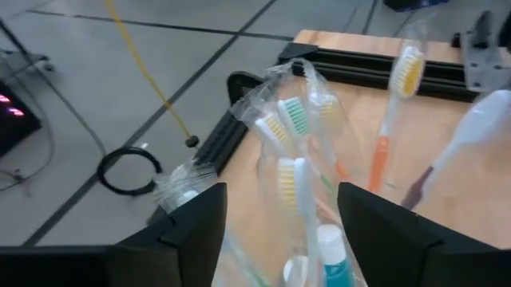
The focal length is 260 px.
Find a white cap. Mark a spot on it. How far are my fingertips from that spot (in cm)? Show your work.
Where the fingertips would meet: at (281, 191), depth ≈ 11.0 cm
White cap: at (330, 243), depth ≈ 17.6 cm
Forward = object depth − fingertip depth = 17.6 − 11.0 = 6.6 cm
Right of the fingertips ≈ 4.0 cm
Down from the fingertips ≈ 4.8 cm
Straight-line distance = √(forward² + right² + down²) = √(6.6² + 4.0² + 4.8²) = 9.1 cm
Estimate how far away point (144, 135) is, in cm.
168.0
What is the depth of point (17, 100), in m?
1.76
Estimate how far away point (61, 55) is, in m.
2.65
